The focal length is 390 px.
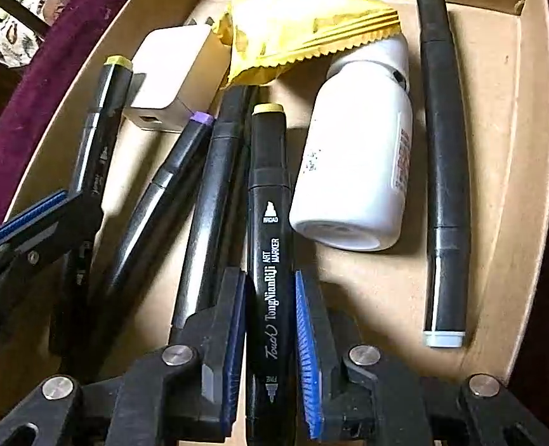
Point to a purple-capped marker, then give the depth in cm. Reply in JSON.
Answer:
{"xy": [160, 186], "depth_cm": 15.2}

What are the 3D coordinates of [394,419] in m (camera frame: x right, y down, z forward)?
(0.022, 0.036, 0.063)

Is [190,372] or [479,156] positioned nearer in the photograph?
[190,372]

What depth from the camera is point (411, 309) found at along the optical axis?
0.119 metres

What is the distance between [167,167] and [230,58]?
0.062 m

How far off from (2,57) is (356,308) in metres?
2.176

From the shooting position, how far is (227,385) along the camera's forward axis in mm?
76

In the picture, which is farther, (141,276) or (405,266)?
(141,276)

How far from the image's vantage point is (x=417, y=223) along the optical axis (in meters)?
0.125

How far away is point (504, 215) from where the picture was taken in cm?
11.5

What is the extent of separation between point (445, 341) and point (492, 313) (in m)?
0.016

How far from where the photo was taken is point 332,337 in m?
0.088

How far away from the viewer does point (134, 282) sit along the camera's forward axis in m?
0.153

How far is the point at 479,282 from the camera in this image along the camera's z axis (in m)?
0.114

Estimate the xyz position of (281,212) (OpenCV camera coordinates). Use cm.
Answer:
(0.2, -0.3, 12.5)

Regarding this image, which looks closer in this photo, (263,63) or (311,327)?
(311,327)

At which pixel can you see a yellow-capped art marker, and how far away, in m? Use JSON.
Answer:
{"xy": [266, 249], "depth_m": 0.121}

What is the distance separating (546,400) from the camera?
9.5 centimetres

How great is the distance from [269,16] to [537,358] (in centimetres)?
14.9
